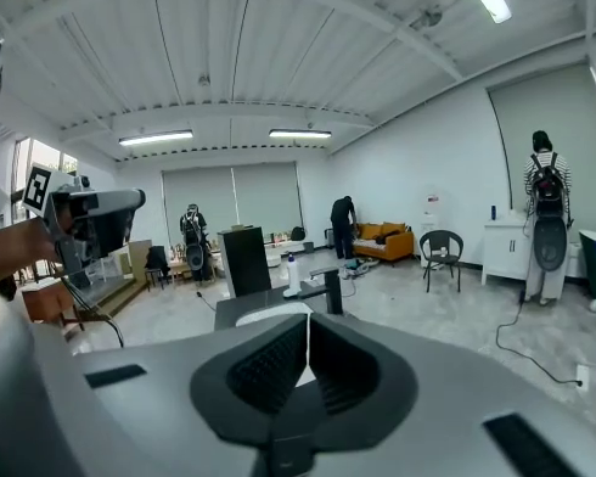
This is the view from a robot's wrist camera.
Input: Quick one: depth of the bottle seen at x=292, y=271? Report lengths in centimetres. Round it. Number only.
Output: 90
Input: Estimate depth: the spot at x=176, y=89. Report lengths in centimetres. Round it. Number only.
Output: 162
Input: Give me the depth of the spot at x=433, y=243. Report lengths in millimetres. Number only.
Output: 2054
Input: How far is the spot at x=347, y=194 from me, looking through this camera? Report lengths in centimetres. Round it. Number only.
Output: 451
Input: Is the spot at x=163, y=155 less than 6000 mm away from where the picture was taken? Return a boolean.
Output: True
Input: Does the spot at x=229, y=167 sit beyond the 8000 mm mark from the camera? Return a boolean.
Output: False
